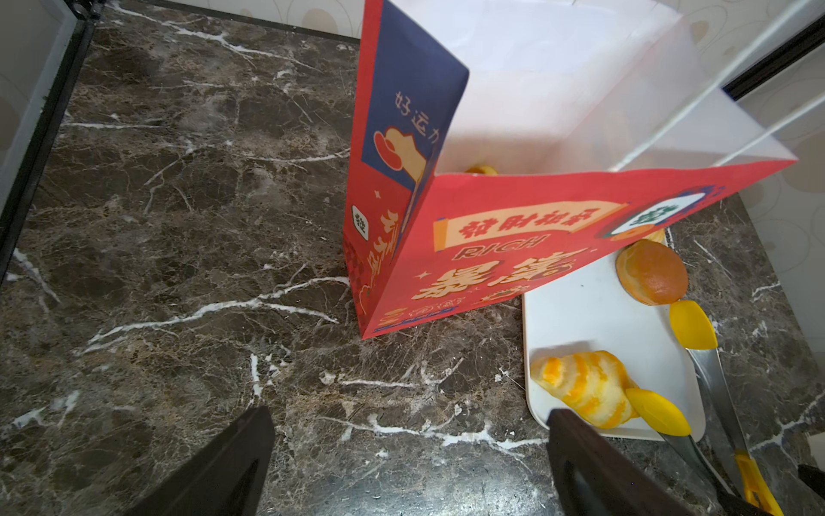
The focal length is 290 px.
For the croissant located at (588, 380), what's the left/right correction for the gripper in cm? Tell me briefly. Maybe 20.9 centimetres right.
Should the jaws be shifted right to match up with the white tray located at (582, 314)? Yes.
What is the distance between the camera and the white tray located at (582, 314) in cm? Tell me briefly. Approximately 41.0 centimetres.
Along the approach axis, how far is the croissant located at (588, 380) ahead of the jaws in cm? Tell me briefly. Something like 17.6 centimetres.
